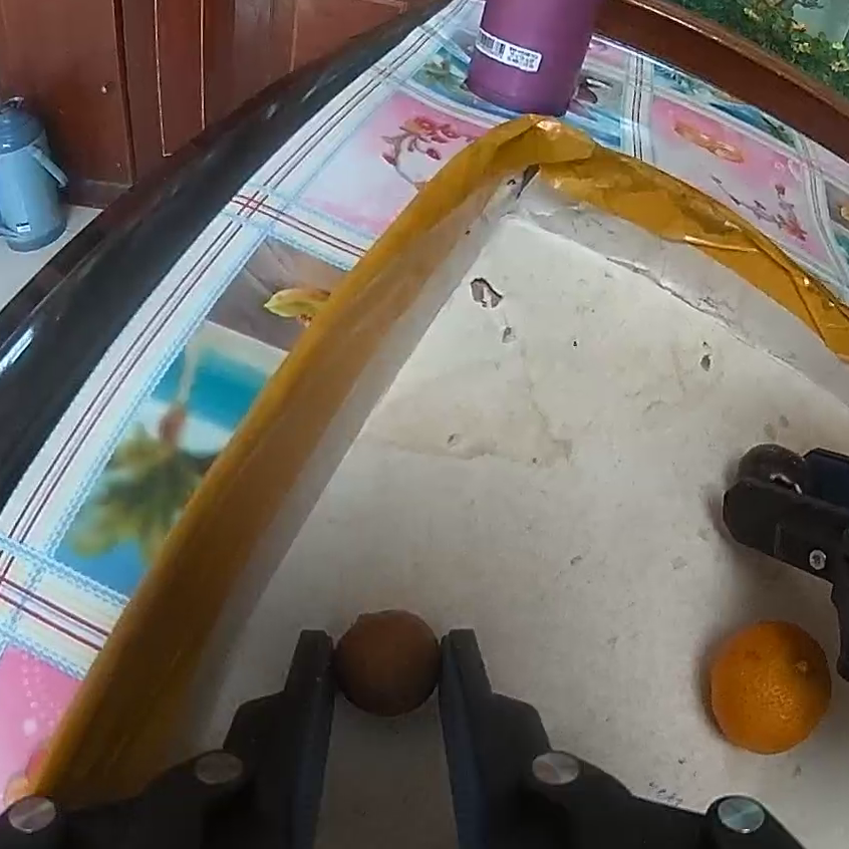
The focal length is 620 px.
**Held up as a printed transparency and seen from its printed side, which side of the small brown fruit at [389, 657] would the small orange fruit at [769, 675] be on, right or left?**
right

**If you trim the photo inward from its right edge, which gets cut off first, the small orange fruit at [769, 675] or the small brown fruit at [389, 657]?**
the small orange fruit

